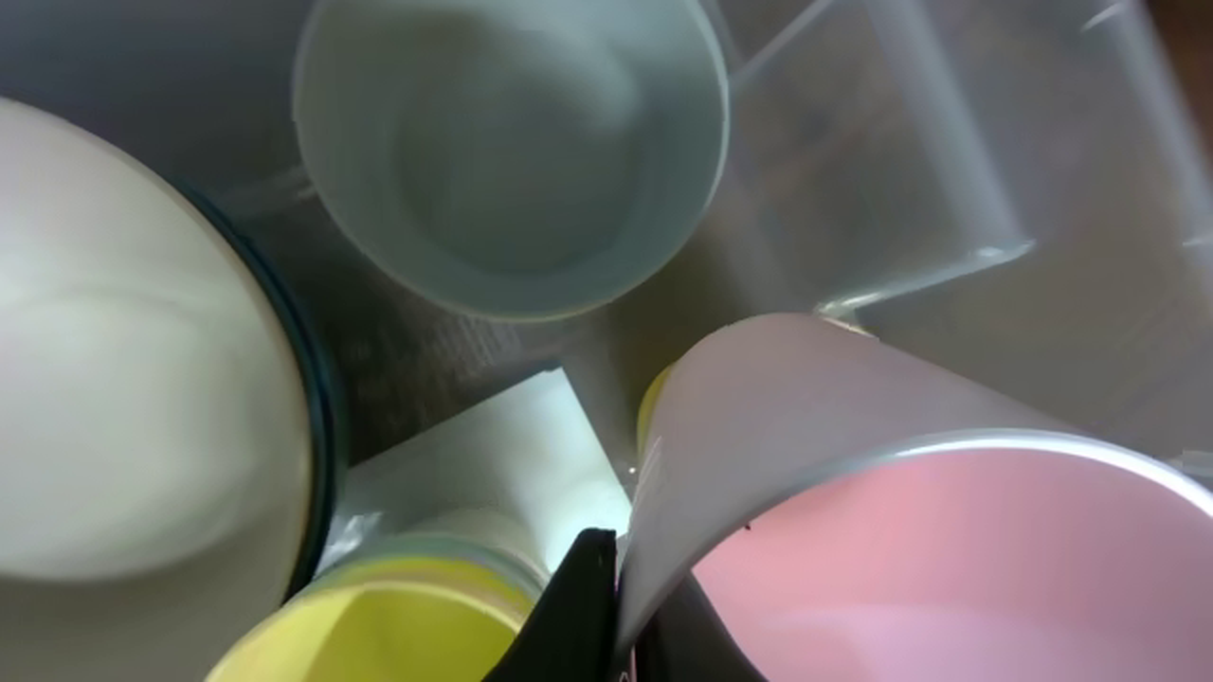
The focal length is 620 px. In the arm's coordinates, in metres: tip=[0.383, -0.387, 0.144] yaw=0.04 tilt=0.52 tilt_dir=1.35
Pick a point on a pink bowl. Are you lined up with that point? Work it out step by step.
Pink bowl: pixel (948, 567)
Where the gripper would land: (555, 447)
Error right in the picture: about 0.071 m
Error up in the picture: about -0.010 m
Picture right, in the arm's axes = (cos(yaw), sin(yaw)) = (cos(0.04), sin(0.04)) = (0.999, 0.040)
Picture up, in the arm's axes = (-sin(yaw), cos(yaw)) = (-0.040, 0.999)
Move = error right * picture right + error up * picture up = 0.071 * (0.999, 0.040) + (-0.010) * (-0.040, 0.999) = (0.071, -0.007) m
New position = tip + move = (0.383, -0.387) + (0.071, -0.007) = (0.454, -0.394) m
Distance to move = sqrt(0.071^2 + (-0.007)^2) = 0.071 m
Lined up (within 0.02 m)? 0.071 >= 0.02, so no
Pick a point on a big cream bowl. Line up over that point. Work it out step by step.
Big cream bowl: pixel (114, 379)
Where the gripper would land: (555, 447)
Error right in the picture: about -0.140 m
Error up in the picture: about 0.025 m
Picture right, in the arm's axes = (cos(yaw), sin(yaw)) = (cos(0.04), sin(0.04)) = (0.999, 0.040)
Picture up, in the arm's axes = (-sin(yaw), cos(yaw)) = (-0.040, 0.999)
Move = error right * picture right + error up * picture up = -0.140 * (0.999, 0.040) + 0.025 * (-0.040, 0.999) = (-0.141, 0.019) m
New position = tip + move = (0.383, -0.387) + (-0.141, 0.019) = (0.242, -0.368) m
Distance to move = sqrt((-0.141)^2 + 0.019^2) = 0.142 m
Lined up before moving (within 0.02 m)? 0.142 >= 0.02, so no
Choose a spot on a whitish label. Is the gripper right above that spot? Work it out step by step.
Whitish label: pixel (474, 455)
Where the gripper would land: (555, 447)
Error right in the picture: about -0.030 m
Error up in the picture: about -0.003 m
Picture right, in the arm's axes = (cos(yaw), sin(yaw)) = (cos(0.04), sin(0.04)) = (0.999, 0.040)
Picture up, in the arm's axes = (-sin(yaw), cos(yaw)) = (-0.040, 0.999)
Move = error right * picture right + error up * picture up = -0.030 * (0.999, 0.040) + (-0.003) * (-0.040, 0.999) = (-0.030, -0.004) m
New position = tip + move = (0.383, -0.387) + (-0.030, -0.004) = (0.353, -0.391) m
Distance to move = sqrt((-0.030)^2 + (-0.004)^2) = 0.030 m
Lined up (within 0.02 m)? 0.030 >= 0.02, so no
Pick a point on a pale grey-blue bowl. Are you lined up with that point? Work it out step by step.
Pale grey-blue bowl: pixel (512, 141)
Where the gripper would land: (555, 447)
Error right in the picture: about -0.018 m
Error up in the picture: about 0.113 m
Picture right, in the arm's axes = (cos(yaw), sin(yaw)) = (cos(0.04), sin(0.04)) = (0.999, 0.040)
Picture up, in the arm's axes = (-sin(yaw), cos(yaw)) = (-0.040, 0.999)
Move = error right * picture right + error up * picture up = -0.018 * (0.999, 0.040) + 0.113 * (-0.040, 0.999) = (-0.023, 0.112) m
New position = tip + move = (0.383, -0.387) + (-0.023, 0.112) = (0.360, -0.275) m
Distance to move = sqrt((-0.023)^2 + 0.112^2) = 0.114 m
Lined up (within 0.02 m)? 0.114 >= 0.02, so no
